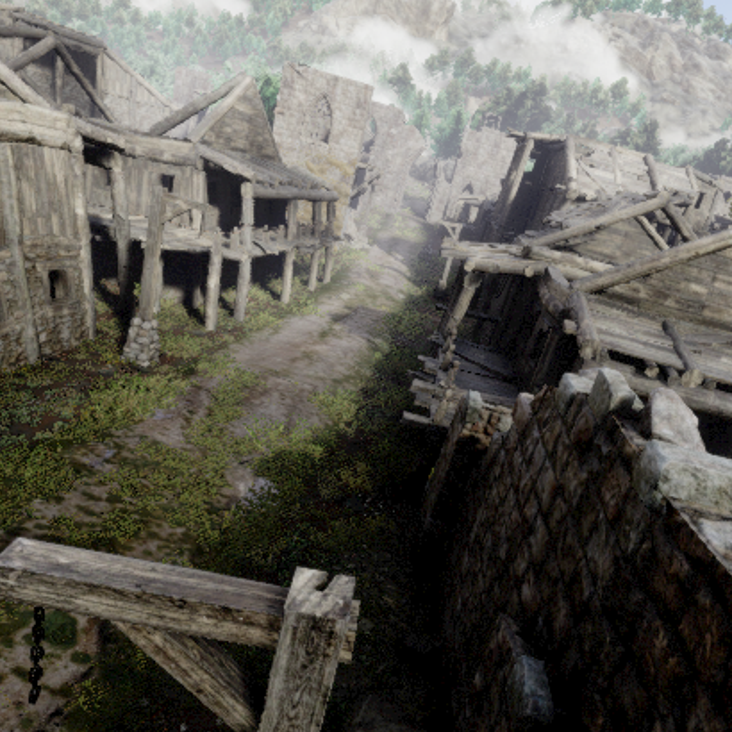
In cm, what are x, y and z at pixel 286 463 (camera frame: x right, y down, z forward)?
(-170, 214, 1257)

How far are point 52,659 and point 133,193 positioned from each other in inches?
753

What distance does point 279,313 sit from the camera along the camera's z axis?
24881 millimetres

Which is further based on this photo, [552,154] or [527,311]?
[552,154]

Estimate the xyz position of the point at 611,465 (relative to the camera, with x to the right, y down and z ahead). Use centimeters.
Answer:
(192, 77, 432)

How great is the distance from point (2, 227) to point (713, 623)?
49.5ft

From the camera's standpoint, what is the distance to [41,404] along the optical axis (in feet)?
42.2

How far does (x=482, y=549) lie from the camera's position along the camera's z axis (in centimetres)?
737

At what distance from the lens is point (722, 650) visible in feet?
8.50

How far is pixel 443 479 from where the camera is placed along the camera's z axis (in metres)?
9.52

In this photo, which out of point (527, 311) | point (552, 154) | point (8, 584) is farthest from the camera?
point (552, 154)

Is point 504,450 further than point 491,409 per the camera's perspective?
No

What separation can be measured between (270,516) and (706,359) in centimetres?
974

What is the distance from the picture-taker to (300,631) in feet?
8.05

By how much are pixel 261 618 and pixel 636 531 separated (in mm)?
2486

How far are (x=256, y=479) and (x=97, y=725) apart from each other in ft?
18.6

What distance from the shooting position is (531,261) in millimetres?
17825

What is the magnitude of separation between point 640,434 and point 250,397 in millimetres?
12448

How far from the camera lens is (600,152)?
3184cm

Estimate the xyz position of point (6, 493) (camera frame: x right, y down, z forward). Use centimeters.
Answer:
(-593, 213, 982)

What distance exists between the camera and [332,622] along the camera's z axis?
2.43 meters

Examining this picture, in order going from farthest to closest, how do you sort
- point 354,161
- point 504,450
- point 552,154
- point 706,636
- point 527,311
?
point 354,161 > point 552,154 > point 527,311 > point 504,450 > point 706,636

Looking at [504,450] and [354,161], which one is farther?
[354,161]
